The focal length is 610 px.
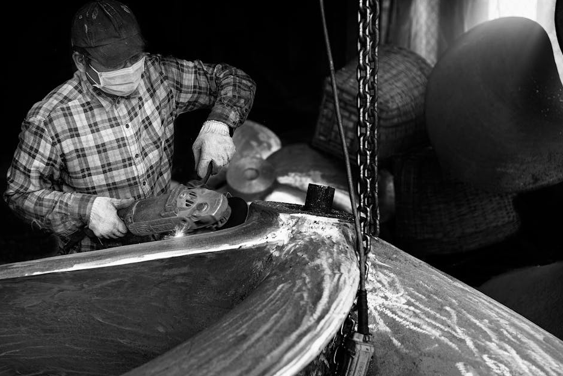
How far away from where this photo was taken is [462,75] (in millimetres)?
3379

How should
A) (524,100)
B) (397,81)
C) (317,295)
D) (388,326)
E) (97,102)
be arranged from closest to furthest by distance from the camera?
(317,295) < (388,326) < (97,102) < (524,100) < (397,81)

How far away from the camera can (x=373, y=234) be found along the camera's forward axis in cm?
182

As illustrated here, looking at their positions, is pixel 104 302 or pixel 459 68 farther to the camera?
pixel 459 68

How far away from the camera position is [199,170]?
2.06 metres

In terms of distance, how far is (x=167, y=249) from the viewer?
1.62m

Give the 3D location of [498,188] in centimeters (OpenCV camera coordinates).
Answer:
(117, 0, 329)

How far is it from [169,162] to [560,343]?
4.61 feet

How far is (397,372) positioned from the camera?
163cm

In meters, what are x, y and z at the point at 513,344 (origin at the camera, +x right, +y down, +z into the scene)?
(0.61, 0.41, 1.62)

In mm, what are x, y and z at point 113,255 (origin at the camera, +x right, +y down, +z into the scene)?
(-443, 177, 1619)

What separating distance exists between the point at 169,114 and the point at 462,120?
1.82 meters

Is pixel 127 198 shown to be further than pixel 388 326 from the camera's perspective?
Yes

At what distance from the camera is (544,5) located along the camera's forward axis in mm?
4826

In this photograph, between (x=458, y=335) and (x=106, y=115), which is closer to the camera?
(x=458, y=335)

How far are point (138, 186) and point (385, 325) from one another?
98 centimetres

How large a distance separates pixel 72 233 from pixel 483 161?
2190 mm

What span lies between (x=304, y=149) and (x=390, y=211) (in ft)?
2.50

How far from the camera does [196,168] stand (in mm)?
2075

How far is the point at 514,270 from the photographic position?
11.8 ft

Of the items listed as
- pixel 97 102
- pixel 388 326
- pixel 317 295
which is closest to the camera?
pixel 317 295

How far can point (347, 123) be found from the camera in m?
3.85

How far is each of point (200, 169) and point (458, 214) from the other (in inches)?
93.6
